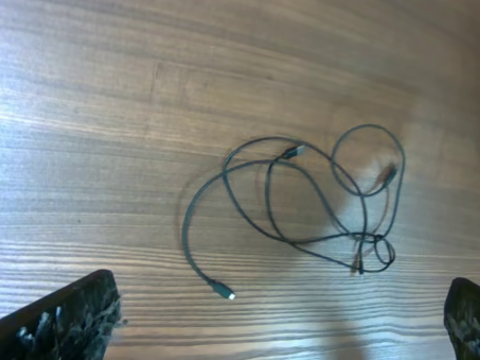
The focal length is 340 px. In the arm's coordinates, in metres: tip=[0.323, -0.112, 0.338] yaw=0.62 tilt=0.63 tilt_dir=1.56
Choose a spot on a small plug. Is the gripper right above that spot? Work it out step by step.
Small plug: at (220, 289)
Spot straight below the gripper: (171, 206)
Gap right in the picture ≈ 0.063 m
Gap up in the picture ≈ -0.106 m
Picture right, in the arm's axes = (cos(yaw), sin(yaw)) = (cos(0.62), sin(0.62)) = (0.814, 0.581)
Picture up, in the arm's axes = (-sin(yaw), cos(yaw)) = (-0.581, 0.814)
Move = gap right * picture right + gap up * picture up = 0.063 * (0.814, 0.581) + (-0.106) * (-0.581, 0.814) = (0.113, -0.050) m
New position = tip + move = (0.323, -0.112) + (0.113, -0.050) = (0.436, -0.162) m
Distance to move = sqrt(0.113^2 + (-0.050)^2) = 0.124 m
Lined up (within 0.02 m)? 0.124 >= 0.02, so no
